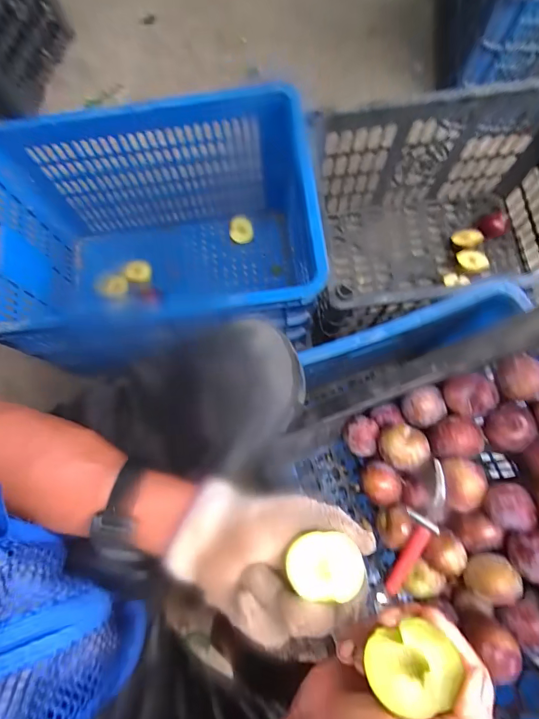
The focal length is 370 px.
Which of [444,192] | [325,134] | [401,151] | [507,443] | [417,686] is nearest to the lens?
[417,686]

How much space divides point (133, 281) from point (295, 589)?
92.6 centimetres

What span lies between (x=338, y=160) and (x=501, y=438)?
0.57 metres

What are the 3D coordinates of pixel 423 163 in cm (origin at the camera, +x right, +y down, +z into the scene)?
(31.2, -39.6, 78.2)

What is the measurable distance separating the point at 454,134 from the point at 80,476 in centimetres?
84.4

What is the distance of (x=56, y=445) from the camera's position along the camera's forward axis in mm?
293

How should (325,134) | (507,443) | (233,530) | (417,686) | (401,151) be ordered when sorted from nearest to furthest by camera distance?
1. (417,686)
2. (233,530)
3. (507,443)
4. (325,134)
5. (401,151)

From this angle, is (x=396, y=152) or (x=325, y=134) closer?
(x=325, y=134)

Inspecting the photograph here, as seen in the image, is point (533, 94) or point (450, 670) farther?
point (533, 94)

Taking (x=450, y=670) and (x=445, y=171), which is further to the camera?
(x=445, y=171)

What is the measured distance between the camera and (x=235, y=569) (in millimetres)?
271

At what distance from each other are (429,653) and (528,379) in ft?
1.17

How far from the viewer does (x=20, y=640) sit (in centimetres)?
21.7

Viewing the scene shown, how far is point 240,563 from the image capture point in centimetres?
27.1

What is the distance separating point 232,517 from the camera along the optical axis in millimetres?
281

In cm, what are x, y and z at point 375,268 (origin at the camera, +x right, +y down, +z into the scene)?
(24.0, -20.4, 86.5)

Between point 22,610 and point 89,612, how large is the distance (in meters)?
0.05

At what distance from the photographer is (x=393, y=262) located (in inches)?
33.57

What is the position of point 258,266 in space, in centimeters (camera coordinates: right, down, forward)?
(-2.7, -21.4, 87.7)

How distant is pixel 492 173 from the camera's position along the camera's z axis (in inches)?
33.11

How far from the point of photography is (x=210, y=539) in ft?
0.92

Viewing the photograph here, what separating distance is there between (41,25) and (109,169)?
0.51 m

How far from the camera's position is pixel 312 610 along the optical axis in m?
0.25
